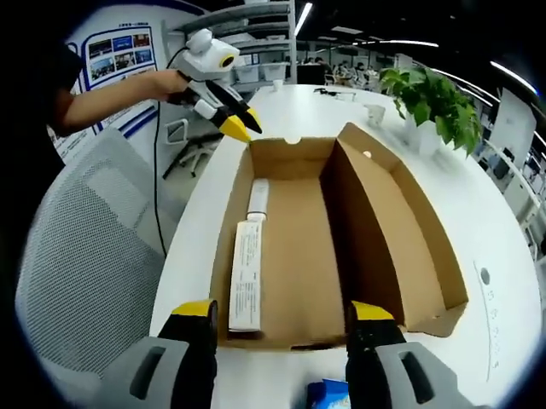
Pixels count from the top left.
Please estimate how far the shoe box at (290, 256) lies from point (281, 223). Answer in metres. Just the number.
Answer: 0.057
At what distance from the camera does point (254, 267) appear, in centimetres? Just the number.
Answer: 16.3
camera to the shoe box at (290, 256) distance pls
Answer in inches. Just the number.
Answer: 9.4
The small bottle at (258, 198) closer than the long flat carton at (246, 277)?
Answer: no
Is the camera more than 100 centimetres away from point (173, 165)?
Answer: yes
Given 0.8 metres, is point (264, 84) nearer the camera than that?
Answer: no
